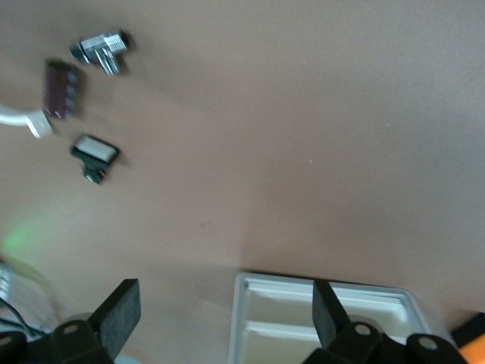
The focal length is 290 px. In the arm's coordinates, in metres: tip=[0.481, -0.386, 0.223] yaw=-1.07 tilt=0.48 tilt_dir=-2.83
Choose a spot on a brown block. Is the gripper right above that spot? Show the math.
Brown block: pixel (61, 89)
Where the gripper would land: (253, 135)
Error right in the image ≈ -0.213 m
Error up in the image ≈ 0.062 m
Image right, in the arm's axes = (cos(yaw), sin(yaw)) = (cos(-1.07), sin(-1.07)) = (0.480, -0.877)
Image up, in the arm's axes = (-sin(yaw), cos(yaw)) = (0.877, 0.480)
Move = error right × image right + error up × image up = -0.213 × (0.480, -0.877) + 0.062 × (0.877, 0.480) = (-0.048, 0.217) m
Goal = tip + move = (0.481, -0.386) + (-0.048, 0.217) = (0.433, -0.169) m
Length of the move = √((-0.048)² + 0.217²) = 0.222 m
Lined up (within 0.02 m)? 0.222 ≥ 0.02, so no
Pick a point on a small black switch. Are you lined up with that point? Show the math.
Small black switch: pixel (95, 155)
Where the gripper would land: (253, 135)
Error right in the image ≈ -0.196 m
Error up in the image ≈ -0.018 m
Image right, in the arm's axes = (cos(yaw), sin(yaw)) = (cos(-1.07), sin(-1.07)) = (0.480, -0.877)
Image up, in the arm's axes = (-sin(yaw), cos(yaw)) = (0.877, 0.480)
Move = error right × image right + error up × image up = -0.196 × (0.480, -0.877) + (-0.018) × (0.877, 0.480) = (-0.110, 0.163) m
Goal = tip + move = (0.481, -0.386) + (-0.110, 0.163) = (0.371, -0.223) m
Length of the move = √((-0.110)² + 0.163²) = 0.197 m
Lined up (within 0.02 m)? 0.197 ≥ 0.02, so no
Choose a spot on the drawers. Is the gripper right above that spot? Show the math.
Drawers: pixel (282, 309)
Where the gripper would land: (253, 135)
Error right in the image ≈ 0.049 m
Error up in the image ≈ -0.306 m
Image right, in the arm's axes = (cos(yaw), sin(yaw)) = (cos(-1.07), sin(-1.07)) = (0.480, -0.877)
Image up, in the arm's axes = (-sin(yaw), cos(yaw)) = (0.877, 0.480)
Move = error right × image right + error up × image up = 0.049 × (0.480, -0.877) + (-0.306) × (0.877, 0.480) = (-0.245, -0.190) m
Goal = tip + move = (0.481, -0.386) + (-0.245, -0.190) = (0.236, -0.576) m
Length of the move = √((-0.245)² + (-0.190)²) = 0.310 m
Lined up (within 0.02 m)? 0.310 ≥ 0.02, so no
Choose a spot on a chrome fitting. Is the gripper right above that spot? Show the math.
Chrome fitting: pixel (103, 48)
Where the gripper would land: (253, 135)
Error right in the image ≈ -0.154 m
Error up in the image ≈ 0.102 m
Image right, in the arm's axes = (cos(yaw), sin(yaw)) = (cos(-1.07), sin(-1.07)) = (0.480, -0.877)
Image up, in the arm's axes = (-sin(yaw), cos(yaw)) = (0.877, 0.480)
Move = error right × image right + error up × image up = -0.154 × (0.480, -0.877) + 0.102 × (0.877, 0.480) = (0.016, 0.184) m
Goal = tip + move = (0.481, -0.386) + (0.016, 0.184) = (0.497, -0.202) m
Length of the move = √(0.016² + 0.184²) = 0.185 m
Lined up (within 0.02 m)? 0.185 ≥ 0.02, so no
